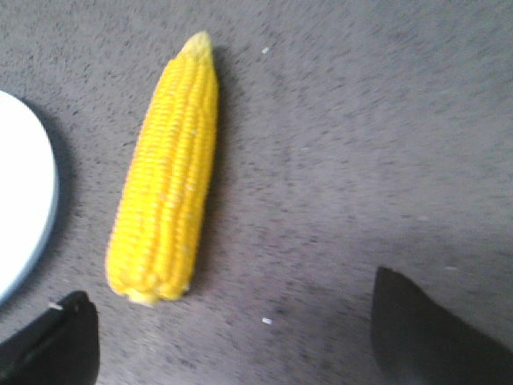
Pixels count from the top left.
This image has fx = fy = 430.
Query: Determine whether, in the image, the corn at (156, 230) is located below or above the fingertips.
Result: Above
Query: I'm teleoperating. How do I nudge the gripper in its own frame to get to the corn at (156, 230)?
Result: 4.2cm left; 2.5cm down; 11.1cm forward
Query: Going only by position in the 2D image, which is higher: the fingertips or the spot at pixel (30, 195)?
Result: The spot at pixel (30, 195)
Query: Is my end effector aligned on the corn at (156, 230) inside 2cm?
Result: Nope
